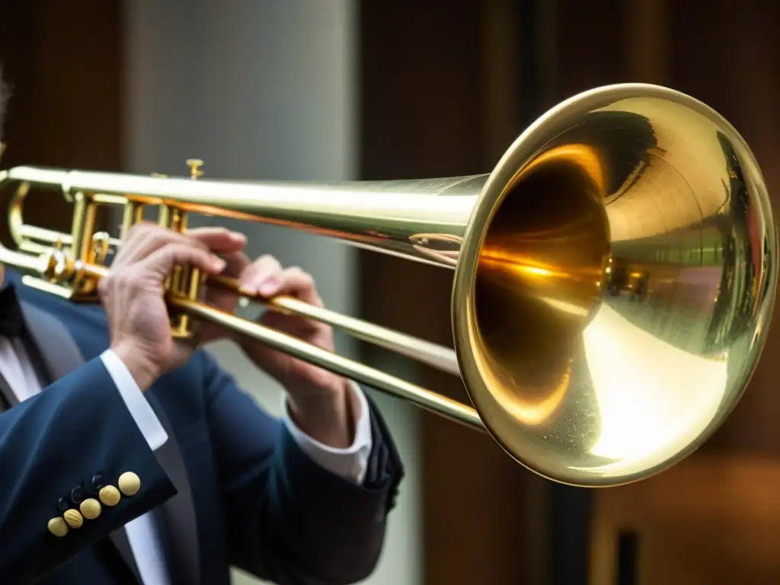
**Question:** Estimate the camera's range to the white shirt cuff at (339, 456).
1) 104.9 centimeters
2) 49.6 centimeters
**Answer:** 1

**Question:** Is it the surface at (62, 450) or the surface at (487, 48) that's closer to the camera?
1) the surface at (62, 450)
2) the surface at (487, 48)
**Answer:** 1

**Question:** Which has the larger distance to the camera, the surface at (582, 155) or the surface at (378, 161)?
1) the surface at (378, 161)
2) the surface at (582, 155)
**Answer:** 1

